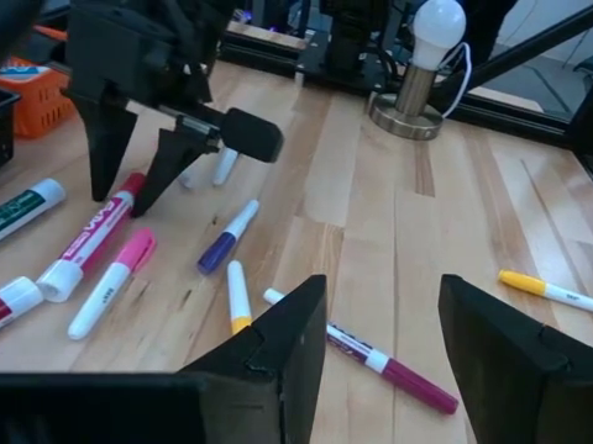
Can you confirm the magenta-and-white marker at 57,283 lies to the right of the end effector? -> no
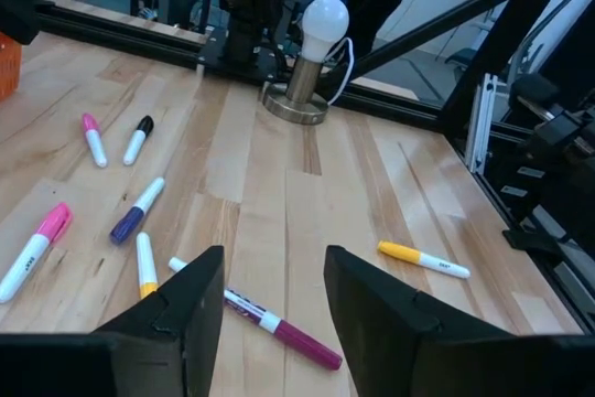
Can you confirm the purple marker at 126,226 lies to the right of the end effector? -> no
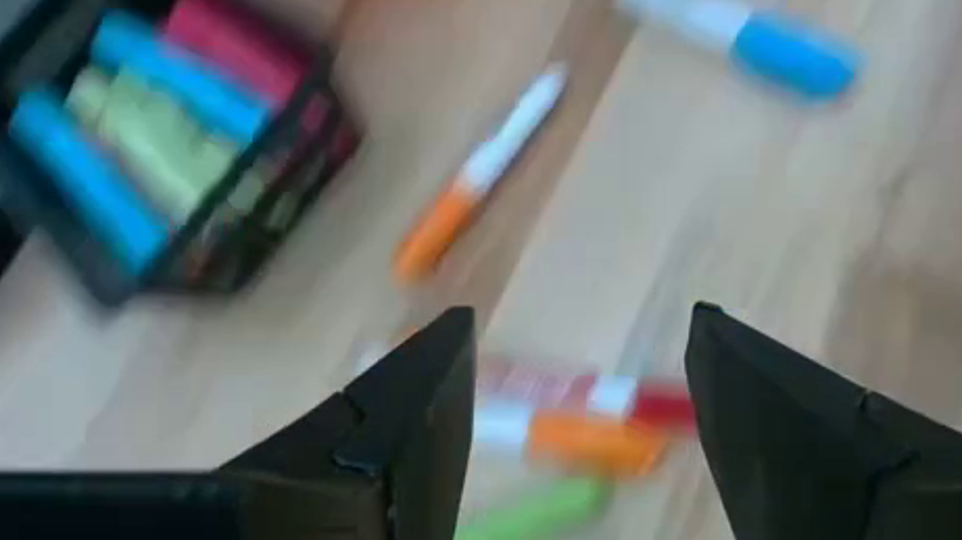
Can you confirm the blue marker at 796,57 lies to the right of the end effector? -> yes
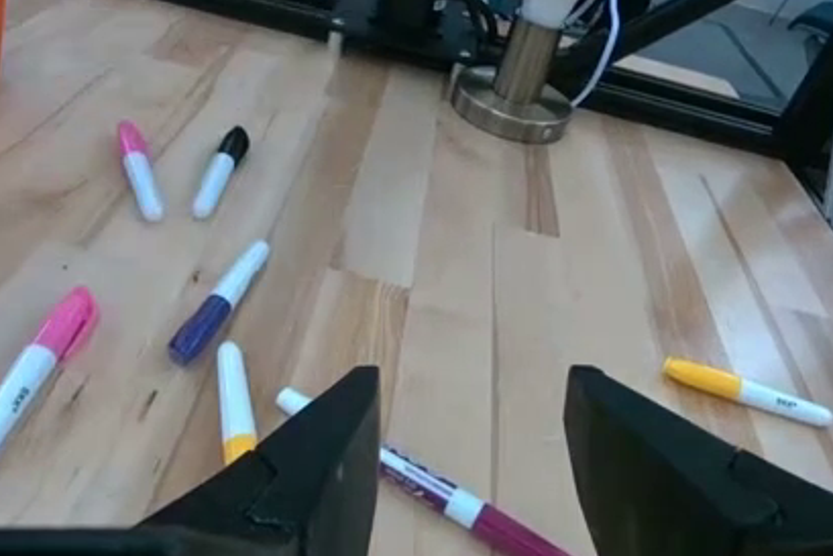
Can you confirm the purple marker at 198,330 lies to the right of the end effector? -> no
